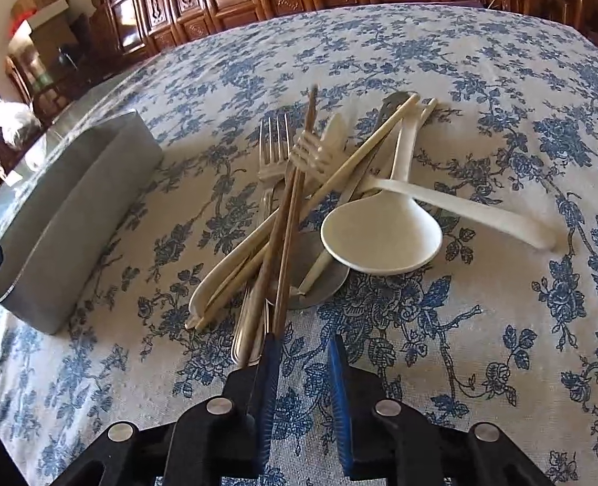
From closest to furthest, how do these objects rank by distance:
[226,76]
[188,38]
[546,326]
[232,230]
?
[546,326], [232,230], [226,76], [188,38]

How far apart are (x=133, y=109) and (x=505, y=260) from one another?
532mm

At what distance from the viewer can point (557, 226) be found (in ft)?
0.447

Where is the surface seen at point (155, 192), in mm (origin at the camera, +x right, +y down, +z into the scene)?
(-122, -45, 255)

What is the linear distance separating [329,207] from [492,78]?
0.744 feet

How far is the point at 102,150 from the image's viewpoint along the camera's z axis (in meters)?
0.311

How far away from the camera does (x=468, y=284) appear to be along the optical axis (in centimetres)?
13.5

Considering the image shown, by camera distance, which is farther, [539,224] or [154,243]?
[154,243]

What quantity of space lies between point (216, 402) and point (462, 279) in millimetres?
118

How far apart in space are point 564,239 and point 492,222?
1.83 inches

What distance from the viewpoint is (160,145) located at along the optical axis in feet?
1.020

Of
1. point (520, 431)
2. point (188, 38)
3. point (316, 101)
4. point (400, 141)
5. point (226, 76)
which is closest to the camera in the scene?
point (520, 431)

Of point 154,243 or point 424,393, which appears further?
point 154,243

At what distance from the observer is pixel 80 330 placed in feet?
0.604

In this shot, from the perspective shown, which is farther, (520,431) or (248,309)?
(248,309)

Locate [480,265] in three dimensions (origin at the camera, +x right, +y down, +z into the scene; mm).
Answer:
(87, 10, 138)

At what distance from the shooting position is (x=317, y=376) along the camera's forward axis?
129 mm

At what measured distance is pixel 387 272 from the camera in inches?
4.97

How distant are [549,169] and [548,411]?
151 millimetres

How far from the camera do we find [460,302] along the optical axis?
5.13 inches

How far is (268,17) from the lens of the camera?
44.53 inches

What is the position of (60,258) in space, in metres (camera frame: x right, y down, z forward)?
(-0.173, 0.008, 0.187)

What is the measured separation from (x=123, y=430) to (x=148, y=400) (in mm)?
90
